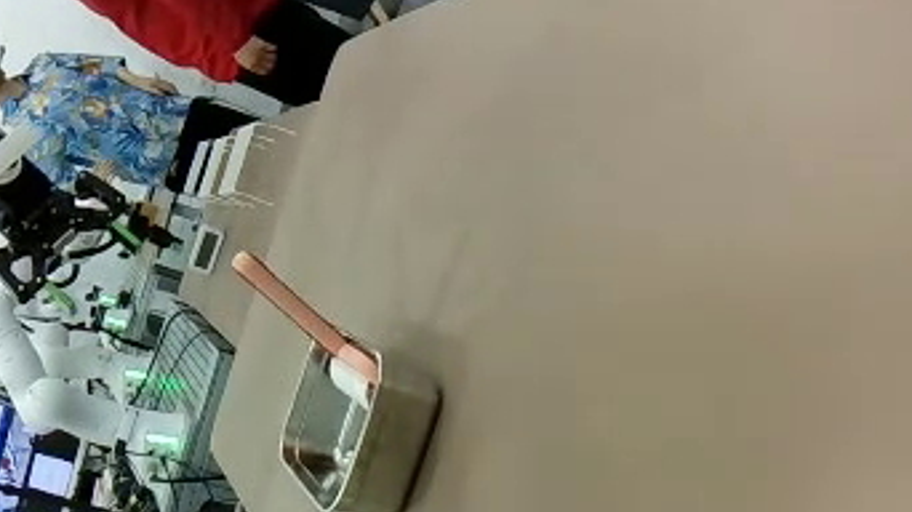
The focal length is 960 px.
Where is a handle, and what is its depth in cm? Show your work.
Position in the image: (246, 265)
Edges: (235, 255), (377, 380)
Size in pixels = sqrt((377 - 235)^2 + (380 - 255)^2) = 189 px
Actual size ≈ 14.6 cm
Distance = focal length * actual size / size in pixels = 960 * 14.6 / 189 = 74.2 cm
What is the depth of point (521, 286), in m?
0.642
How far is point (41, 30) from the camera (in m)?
4.449
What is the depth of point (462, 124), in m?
0.812
